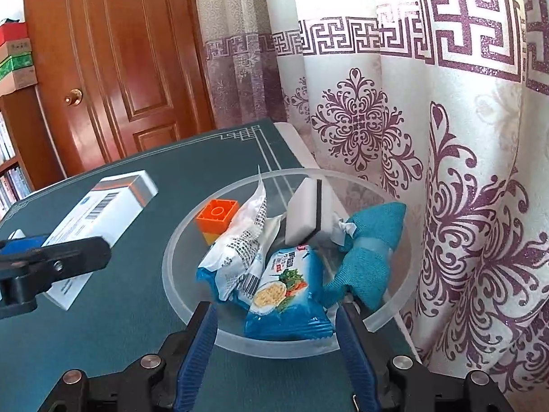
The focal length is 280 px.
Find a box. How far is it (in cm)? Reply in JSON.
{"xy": [110, 207], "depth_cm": 14.6}
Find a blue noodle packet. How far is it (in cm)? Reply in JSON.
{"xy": [285, 311], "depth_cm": 16.3}
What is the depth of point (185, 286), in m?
0.219
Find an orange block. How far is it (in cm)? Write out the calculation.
Position in the image: (215, 217)
Edge pixels: (201, 231), (233, 200)
Size in pixels = sqrt((233 - 201)**2 + (231 - 200)**2) = 45 px
Real size ~ 4.4 cm
Distance = focal length * real size / size in pixels = 280 * 4.4 / 45 = 27.4 cm
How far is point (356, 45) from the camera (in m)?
0.270
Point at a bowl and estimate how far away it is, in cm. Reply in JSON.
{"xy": [355, 195], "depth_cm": 29.7}
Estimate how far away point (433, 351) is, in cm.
16.4
